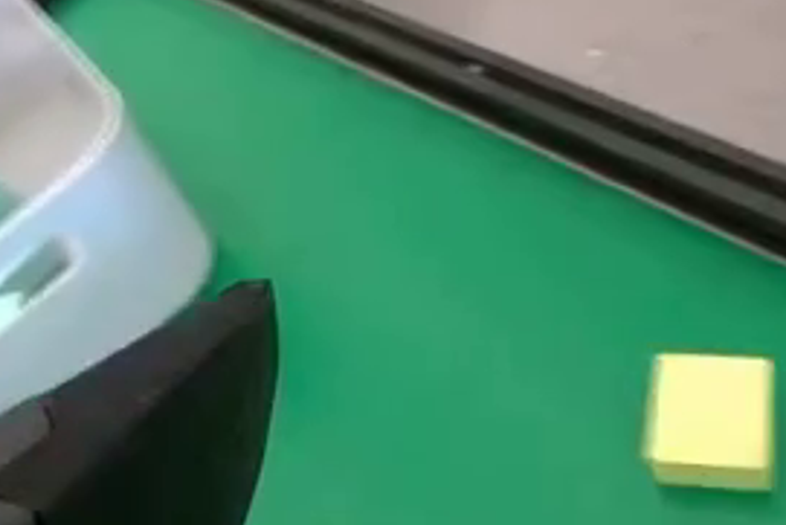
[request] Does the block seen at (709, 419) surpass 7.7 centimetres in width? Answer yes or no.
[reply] no
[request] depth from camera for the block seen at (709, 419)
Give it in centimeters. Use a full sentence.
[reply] From the look of it, the block seen at (709, 419) is 24.0 centimetres from the camera.
